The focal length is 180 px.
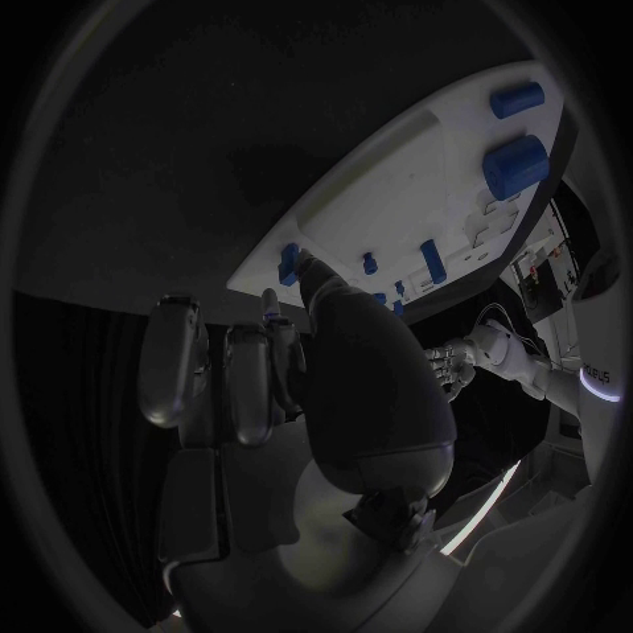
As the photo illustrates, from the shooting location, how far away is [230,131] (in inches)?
2.87

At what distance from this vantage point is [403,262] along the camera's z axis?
0.198m

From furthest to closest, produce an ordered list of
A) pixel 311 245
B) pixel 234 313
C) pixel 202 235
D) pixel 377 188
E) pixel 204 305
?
1. pixel 234 313
2. pixel 204 305
3. pixel 311 245
4. pixel 202 235
5. pixel 377 188

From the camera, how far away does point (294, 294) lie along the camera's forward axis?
244mm

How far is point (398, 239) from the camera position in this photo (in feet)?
0.523

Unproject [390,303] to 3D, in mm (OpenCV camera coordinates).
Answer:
(166, -24, 378)

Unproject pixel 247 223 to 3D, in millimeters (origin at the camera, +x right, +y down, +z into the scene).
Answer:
(-58, -63, 135)

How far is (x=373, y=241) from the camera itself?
0.512 feet

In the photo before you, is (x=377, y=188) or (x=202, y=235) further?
(x=202, y=235)

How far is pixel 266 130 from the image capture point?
79mm

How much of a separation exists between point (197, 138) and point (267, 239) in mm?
89

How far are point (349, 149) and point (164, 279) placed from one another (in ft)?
0.698

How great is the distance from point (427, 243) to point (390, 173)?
0.332ft

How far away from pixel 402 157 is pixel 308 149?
60mm

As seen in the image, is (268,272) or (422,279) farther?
(422,279)

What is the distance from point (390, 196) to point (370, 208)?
0.017 metres

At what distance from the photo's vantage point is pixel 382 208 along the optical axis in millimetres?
122

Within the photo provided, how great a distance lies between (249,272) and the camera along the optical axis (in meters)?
0.181

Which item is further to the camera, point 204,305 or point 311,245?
point 204,305

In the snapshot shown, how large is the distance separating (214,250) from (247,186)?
6.8cm

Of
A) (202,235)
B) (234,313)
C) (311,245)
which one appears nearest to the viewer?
(202,235)

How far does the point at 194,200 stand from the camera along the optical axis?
0.101 m

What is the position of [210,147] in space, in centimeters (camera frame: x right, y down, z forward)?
(-6.3, -8.2, 7.6)
